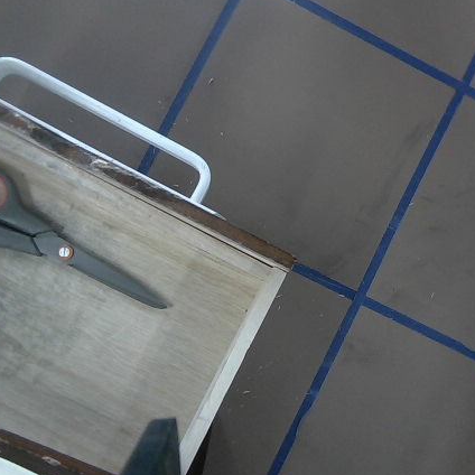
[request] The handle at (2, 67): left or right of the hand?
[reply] In the photo, the handle at (2, 67) is found to the left of the gripper.
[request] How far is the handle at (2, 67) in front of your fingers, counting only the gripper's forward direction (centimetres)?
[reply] Counting only the direction the gripper points, the handle at (2, 67) is ahead of the jaw tips by 19.9 centimetres.
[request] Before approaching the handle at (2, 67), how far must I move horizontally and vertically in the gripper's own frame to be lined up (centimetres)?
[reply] Aligning the claw with the handle at (2, 67) in the gripper's frame takes 20.8 centimetres left and 15.2 centimetres up.
